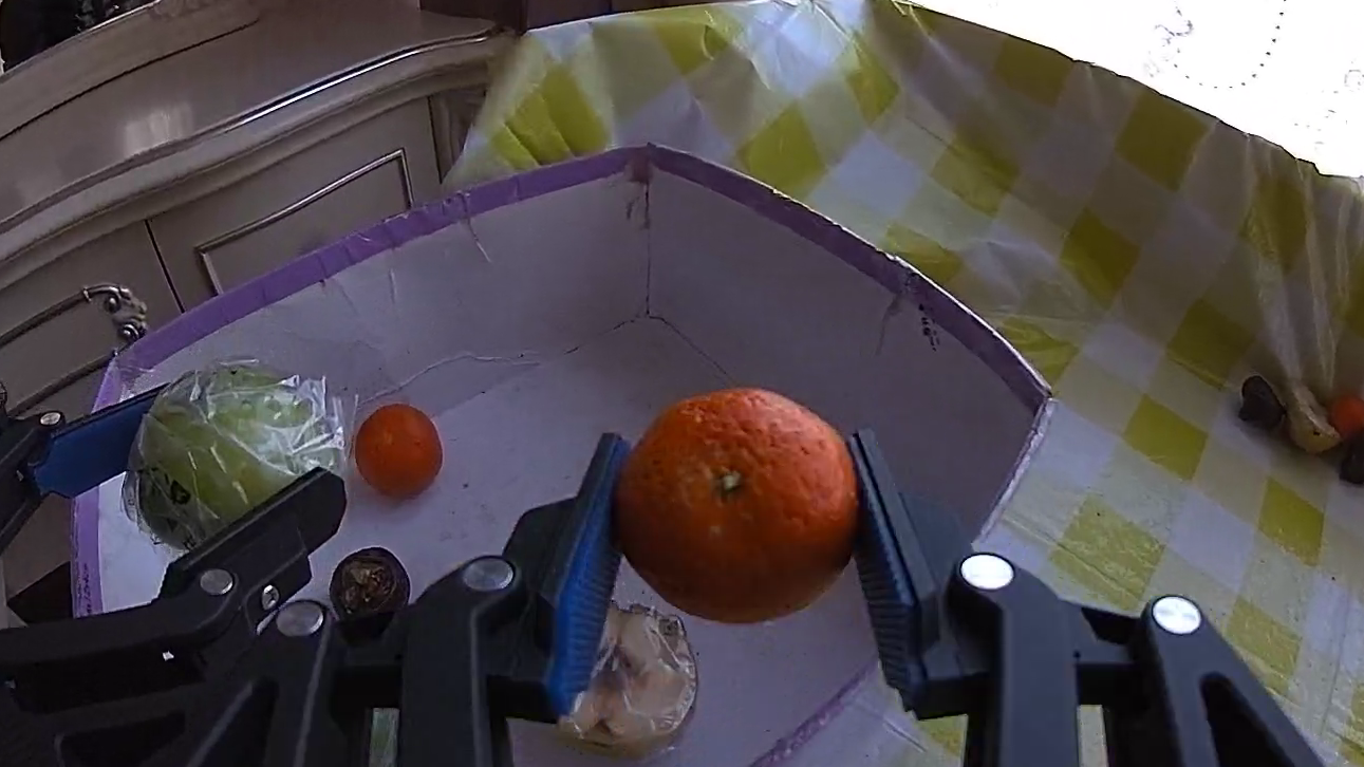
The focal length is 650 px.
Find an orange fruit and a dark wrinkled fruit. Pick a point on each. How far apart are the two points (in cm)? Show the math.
Orange fruit: pixel (740, 494), depth: about 9.3 cm
Dark wrinkled fruit: pixel (1262, 409), depth: about 34.1 cm
Gap across the image: about 36.6 cm
Depth gap = 34.1 - 9.3 = 24.8 cm
Distance = sqrt(gap across the image^2 + depth gap^2) = sqrt(36.6^2 + 24.8^2) = 44.2 cm
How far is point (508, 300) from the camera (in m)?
0.331
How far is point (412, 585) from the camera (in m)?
0.247
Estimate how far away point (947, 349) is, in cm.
25.0
